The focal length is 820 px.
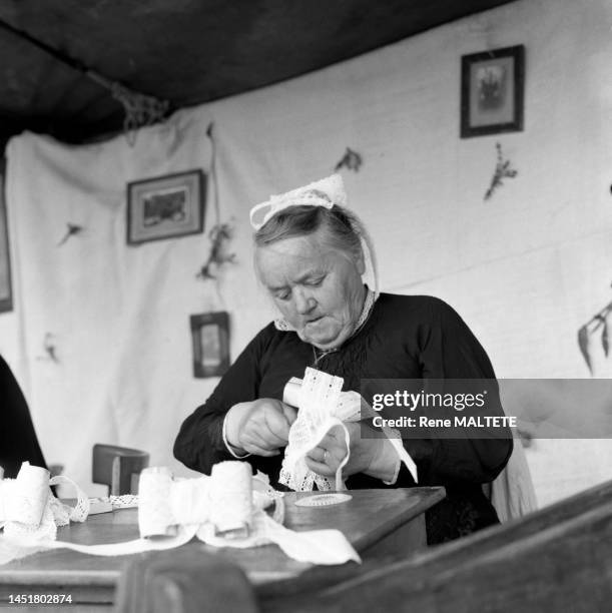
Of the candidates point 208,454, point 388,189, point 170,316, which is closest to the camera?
point 208,454

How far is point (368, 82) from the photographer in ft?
12.8

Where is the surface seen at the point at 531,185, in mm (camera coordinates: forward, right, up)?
(3379, 930, 498)

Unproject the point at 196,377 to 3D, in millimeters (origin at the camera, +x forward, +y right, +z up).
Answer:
(4410, -588, -380)

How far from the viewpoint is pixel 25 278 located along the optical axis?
4840 millimetres

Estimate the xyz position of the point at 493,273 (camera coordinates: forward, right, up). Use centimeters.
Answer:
(347, 79, 14)

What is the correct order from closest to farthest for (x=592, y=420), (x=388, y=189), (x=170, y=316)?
1. (x=592, y=420)
2. (x=388, y=189)
3. (x=170, y=316)

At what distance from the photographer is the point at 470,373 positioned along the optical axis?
84.0 inches

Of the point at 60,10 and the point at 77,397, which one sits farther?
the point at 77,397

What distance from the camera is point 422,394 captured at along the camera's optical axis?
7.05 ft

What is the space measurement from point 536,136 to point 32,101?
112 inches

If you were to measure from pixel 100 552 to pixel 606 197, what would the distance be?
257 cm

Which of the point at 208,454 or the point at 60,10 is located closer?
the point at 208,454

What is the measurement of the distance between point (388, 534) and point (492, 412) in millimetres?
808

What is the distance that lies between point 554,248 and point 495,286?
0.30m

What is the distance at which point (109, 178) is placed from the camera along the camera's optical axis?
484 centimetres

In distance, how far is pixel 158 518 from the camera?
48.4 inches

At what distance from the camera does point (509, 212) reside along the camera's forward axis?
344 cm

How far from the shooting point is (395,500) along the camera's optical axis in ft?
4.95

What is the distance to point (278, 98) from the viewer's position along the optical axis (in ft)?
13.9

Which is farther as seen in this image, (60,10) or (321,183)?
(60,10)

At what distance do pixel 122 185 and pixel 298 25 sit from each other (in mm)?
1603

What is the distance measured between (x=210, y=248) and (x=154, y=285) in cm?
44
